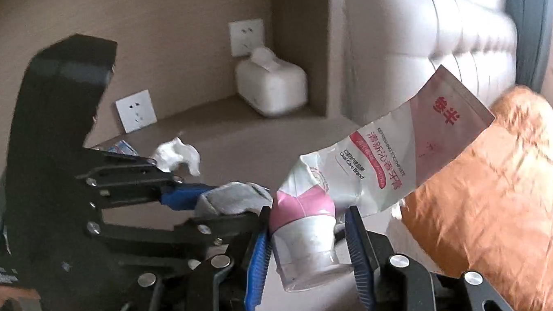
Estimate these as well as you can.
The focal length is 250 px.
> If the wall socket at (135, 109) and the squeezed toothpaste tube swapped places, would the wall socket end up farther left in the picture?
no
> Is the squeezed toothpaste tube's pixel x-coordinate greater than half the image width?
yes
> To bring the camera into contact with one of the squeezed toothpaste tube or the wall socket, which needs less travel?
the squeezed toothpaste tube
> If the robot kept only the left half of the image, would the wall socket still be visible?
yes
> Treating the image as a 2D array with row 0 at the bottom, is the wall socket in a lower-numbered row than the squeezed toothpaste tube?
no
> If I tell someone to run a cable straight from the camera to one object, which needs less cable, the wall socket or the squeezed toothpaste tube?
the squeezed toothpaste tube
